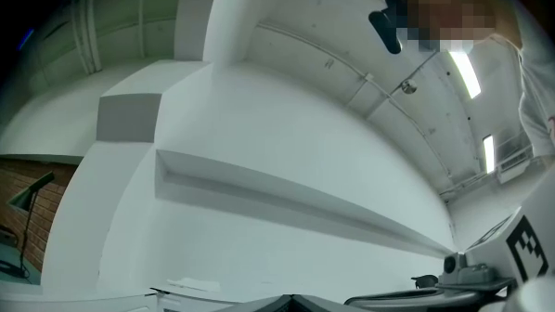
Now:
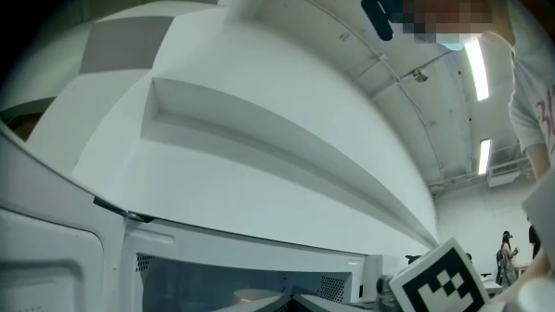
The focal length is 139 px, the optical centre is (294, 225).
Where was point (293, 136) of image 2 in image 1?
[282, 187]
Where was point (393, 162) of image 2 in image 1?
[393, 183]
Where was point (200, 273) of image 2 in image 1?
hidden
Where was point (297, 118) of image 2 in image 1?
[282, 171]
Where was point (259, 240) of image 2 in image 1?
[227, 304]
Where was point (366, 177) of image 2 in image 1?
[359, 209]
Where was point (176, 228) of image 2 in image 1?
[184, 299]
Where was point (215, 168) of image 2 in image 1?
[219, 223]
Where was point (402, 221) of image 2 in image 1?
[411, 240]
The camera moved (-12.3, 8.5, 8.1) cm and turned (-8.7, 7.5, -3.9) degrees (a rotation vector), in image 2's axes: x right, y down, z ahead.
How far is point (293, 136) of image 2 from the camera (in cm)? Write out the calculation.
In image 1: (282, 187)
Lens distortion: too large to triangulate
Depth ~ 53.0 cm
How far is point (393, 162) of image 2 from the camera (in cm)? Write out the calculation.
In image 1: (393, 183)
Lens distortion: too large to triangulate
Depth ~ 109.4 cm
